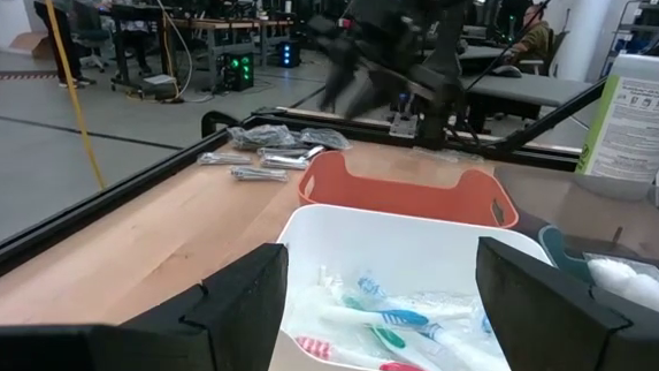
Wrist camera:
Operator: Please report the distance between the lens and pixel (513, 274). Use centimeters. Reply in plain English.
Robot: Looking through the camera, pixel (513, 274) is about 8.2 centimeters away.
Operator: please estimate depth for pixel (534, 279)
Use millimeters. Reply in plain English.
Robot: Pixel (534, 279) appears at a camera distance of 75 millimeters.
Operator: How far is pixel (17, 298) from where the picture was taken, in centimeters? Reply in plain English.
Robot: Relative to the camera, pixel (17, 298) sits at a depth of 30.9 centimeters.
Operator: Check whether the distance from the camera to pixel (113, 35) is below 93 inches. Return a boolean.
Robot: false
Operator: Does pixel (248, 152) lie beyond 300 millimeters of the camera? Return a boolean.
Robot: true
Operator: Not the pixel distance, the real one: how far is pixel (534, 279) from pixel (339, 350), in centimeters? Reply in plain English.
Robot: Going straight from pixel (534, 279) to pixel (339, 350) covers 22.0 centimeters.
